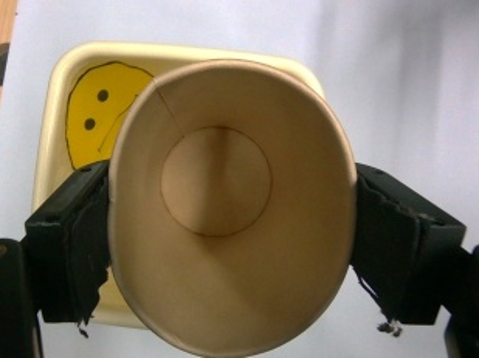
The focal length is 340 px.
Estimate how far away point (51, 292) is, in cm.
6.9
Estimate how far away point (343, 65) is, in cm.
34.0
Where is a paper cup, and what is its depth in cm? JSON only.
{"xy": [227, 202], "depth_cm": 15.9}
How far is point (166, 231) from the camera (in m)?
0.140
